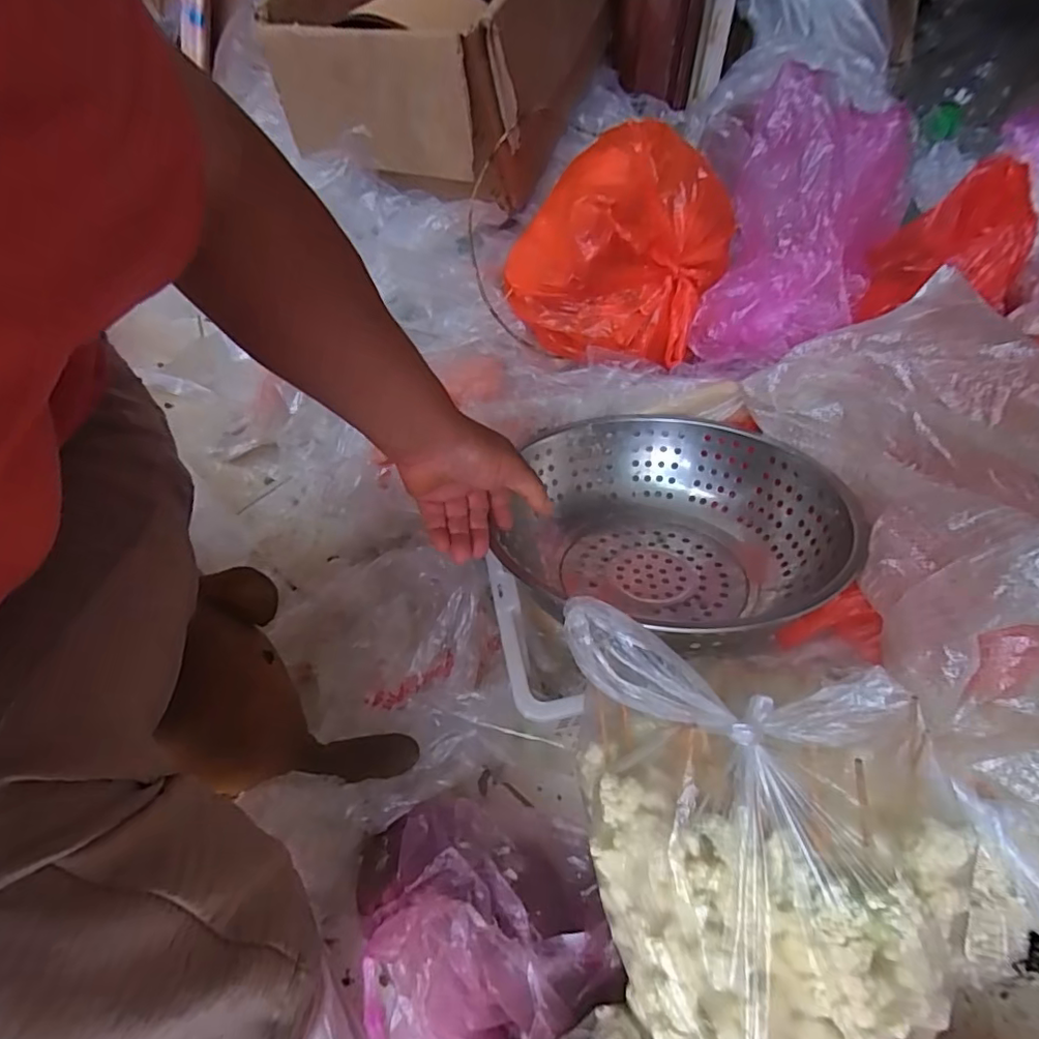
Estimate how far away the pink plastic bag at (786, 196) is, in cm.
65.4
